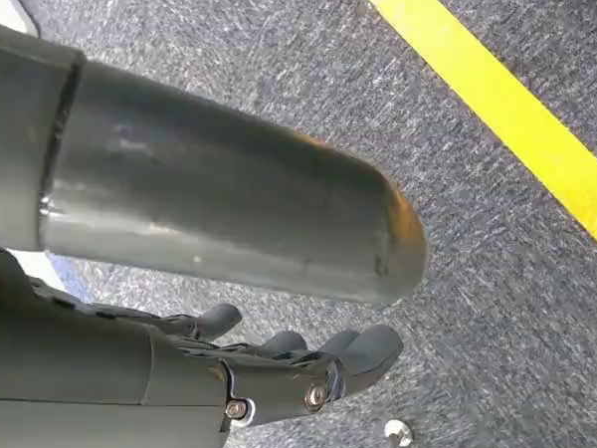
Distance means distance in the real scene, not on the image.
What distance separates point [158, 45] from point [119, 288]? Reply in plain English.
The estimated distance from point [119, 288] to point [158, 45] is 61.9 cm.
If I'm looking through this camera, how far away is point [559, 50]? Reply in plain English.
The estimated depth of point [559, 50] from the camera is 50.3 cm.
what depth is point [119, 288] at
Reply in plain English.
The distance between the lens and point [119, 288] is 111.1 cm.
